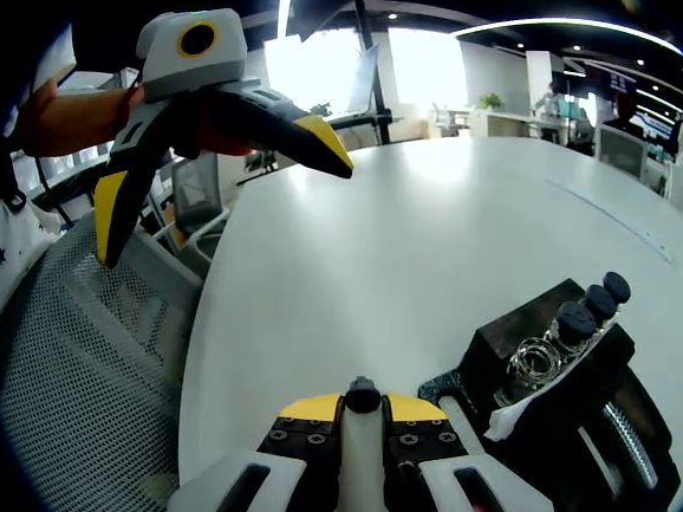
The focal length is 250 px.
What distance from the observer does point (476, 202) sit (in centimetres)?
29.0

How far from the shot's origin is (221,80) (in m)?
0.14

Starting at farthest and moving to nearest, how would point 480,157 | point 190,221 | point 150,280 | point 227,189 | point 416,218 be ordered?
point 227,189 → point 190,221 → point 480,157 → point 416,218 → point 150,280

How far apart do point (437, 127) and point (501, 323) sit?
15.261 ft

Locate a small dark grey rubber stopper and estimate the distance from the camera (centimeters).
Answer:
[363,394], 11.1 centimeters

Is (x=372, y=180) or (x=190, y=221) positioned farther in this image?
(x=190, y=221)

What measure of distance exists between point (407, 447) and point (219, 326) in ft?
0.59

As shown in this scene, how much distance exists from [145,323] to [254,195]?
36.9cm

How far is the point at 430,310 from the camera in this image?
0.16m

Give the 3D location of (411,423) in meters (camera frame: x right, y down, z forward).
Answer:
(0.024, 0.059, 0.071)

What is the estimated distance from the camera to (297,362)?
0.15 meters

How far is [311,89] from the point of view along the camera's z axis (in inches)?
138.10

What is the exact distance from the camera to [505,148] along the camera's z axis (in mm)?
561

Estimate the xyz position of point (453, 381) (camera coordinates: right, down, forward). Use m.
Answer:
(0.059, 0.066, 0.112)

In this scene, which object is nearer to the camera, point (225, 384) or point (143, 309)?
point (225, 384)

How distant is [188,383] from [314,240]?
192 millimetres

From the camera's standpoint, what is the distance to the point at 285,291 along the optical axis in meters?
0.21

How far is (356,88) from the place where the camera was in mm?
815
